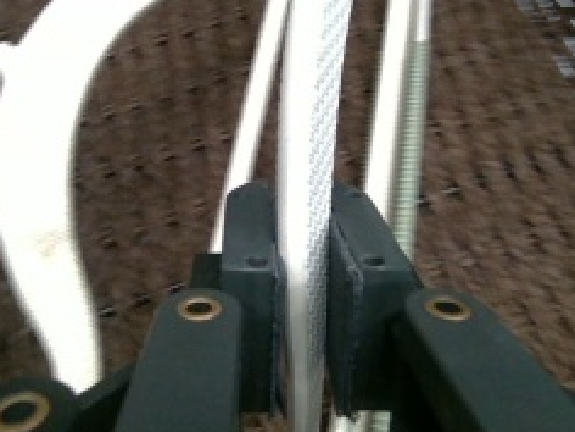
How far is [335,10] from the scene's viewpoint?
85 millimetres

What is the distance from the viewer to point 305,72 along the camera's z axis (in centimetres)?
8.3

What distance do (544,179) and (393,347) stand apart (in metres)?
0.15

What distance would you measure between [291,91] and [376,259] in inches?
1.16

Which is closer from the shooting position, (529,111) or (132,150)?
(132,150)

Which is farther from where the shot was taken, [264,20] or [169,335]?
[264,20]

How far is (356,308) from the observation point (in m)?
0.08

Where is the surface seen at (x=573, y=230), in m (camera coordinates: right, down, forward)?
(0.103, 0.005, 0.202)

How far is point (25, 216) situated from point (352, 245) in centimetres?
7.9

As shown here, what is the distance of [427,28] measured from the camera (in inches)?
8.91

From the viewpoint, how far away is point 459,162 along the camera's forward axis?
0.680 feet

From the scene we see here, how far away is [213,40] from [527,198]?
5.42 inches

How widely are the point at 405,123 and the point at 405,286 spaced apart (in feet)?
0.46

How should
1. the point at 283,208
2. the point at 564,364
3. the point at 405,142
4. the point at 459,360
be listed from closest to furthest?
the point at 459,360, the point at 283,208, the point at 564,364, the point at 405,142

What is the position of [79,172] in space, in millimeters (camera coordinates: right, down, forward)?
(-78, -16, 191)

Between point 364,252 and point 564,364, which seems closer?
point 364,252

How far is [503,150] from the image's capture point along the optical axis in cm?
21.1

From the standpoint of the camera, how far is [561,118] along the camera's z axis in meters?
0.22

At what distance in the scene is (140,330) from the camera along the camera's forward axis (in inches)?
6.90

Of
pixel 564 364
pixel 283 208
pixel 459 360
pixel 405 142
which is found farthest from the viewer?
pixel 405 142

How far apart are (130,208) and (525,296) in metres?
0.14

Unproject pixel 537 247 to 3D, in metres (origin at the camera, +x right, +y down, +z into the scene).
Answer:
(0.089, 0.011, 0.198)

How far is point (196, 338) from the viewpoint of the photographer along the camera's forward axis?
65mm
